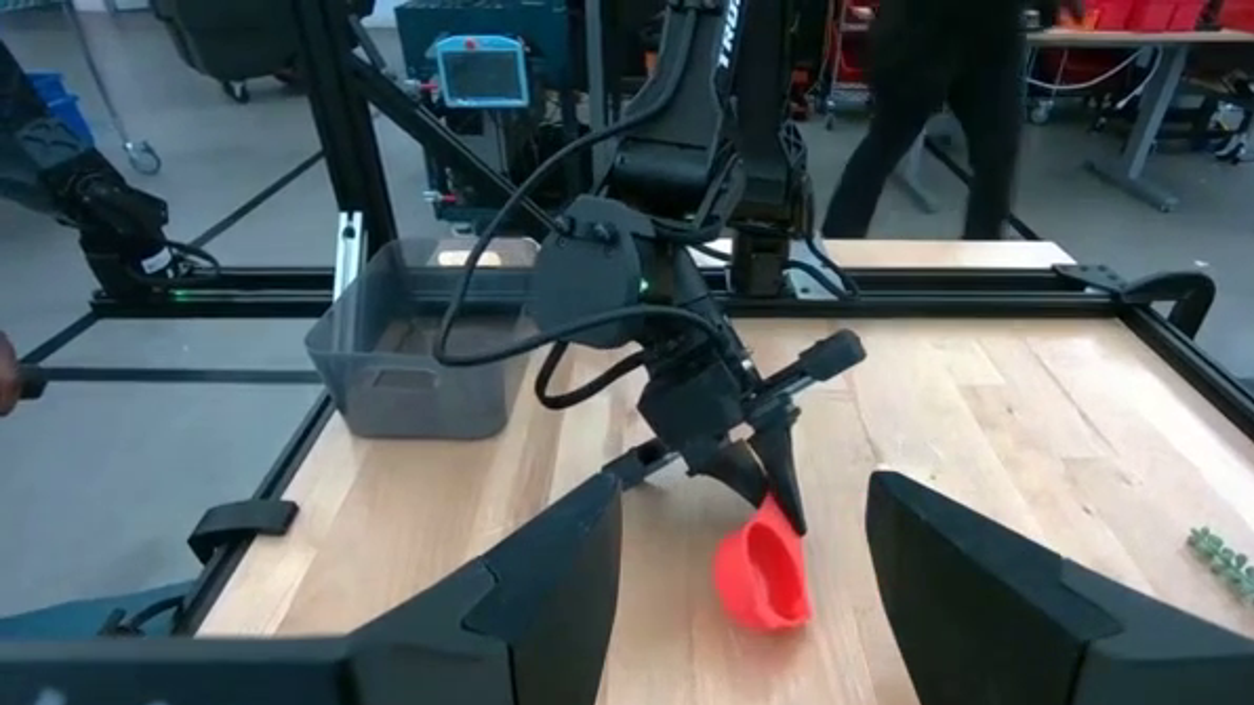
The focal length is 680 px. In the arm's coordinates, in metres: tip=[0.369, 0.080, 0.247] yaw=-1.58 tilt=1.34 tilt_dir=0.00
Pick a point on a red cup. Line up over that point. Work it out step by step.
Red cup: at (760, 556)
Spot straight below the gripper: below the picture
Offset right in the picture ≈ 0.029 m
Offset up in the picture ≈ 0.185 m
Picture right, in the arm's axes = (cos(yaw), sin(yaw)) = (cos(-1.58), sin(-1.58)) = (-0.009, -1.000)
Picture up, in the arm's axes = (-sin(yaw), cos(yaw)) = (1.000, -0.009)
Move = offset right * picture right + offset up * picture up = 0.029 * (-0.009, -1.000) + 0.185 * (1.000, -0.009) = (0.185, -0.031) m
New position = tip + move = (0.369, 0.080) + (0.185, -0.031) = (0.554, 0.049) m
Length of the move = sqrt(0.185^2 + (-0.031)^2) = 0.188 m
Lined up before the move (within 0.02 m)? 0.188 >= 0.02, so no
